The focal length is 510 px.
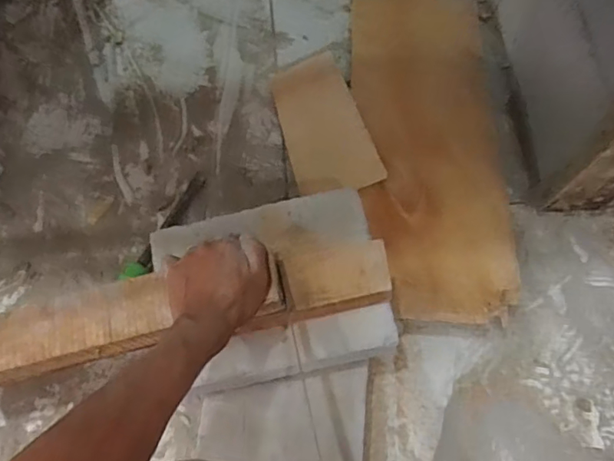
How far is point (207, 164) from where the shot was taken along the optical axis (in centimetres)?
82.5

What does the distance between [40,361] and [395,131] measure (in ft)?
1.83

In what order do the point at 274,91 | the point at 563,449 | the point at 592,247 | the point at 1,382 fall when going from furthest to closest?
the point at 274,91 → the point at 592,247 → the point at 563,449 → the point at 1,382

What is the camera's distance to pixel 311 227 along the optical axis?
24.35 inches

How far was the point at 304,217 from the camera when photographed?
24.77 inches

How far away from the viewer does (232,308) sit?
46.6cm

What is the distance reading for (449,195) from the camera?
728 mm

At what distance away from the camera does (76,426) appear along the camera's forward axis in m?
0.33

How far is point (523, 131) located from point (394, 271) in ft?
1.18

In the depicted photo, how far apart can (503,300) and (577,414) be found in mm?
185

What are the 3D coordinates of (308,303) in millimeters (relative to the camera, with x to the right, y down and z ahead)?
(1, 77, 543)

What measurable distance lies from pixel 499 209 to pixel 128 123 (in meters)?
0.60

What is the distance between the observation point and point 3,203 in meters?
0.79

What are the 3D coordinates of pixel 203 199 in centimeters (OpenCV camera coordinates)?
(-16.3, -4.9, 80.3)

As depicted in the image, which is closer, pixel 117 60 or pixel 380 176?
pixel 380 176

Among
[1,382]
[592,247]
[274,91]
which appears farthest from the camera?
[274,91]

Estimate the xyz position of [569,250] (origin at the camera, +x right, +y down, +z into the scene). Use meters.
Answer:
(0.385, 0.029, 0.767)

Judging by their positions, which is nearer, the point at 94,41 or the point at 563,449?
the point at 563,449

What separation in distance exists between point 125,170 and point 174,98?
0.500 feet

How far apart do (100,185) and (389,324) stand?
1.679 feet

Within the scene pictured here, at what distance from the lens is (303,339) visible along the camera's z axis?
572mm

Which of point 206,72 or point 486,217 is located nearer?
point 486,217

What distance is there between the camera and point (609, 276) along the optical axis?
0.75 metres
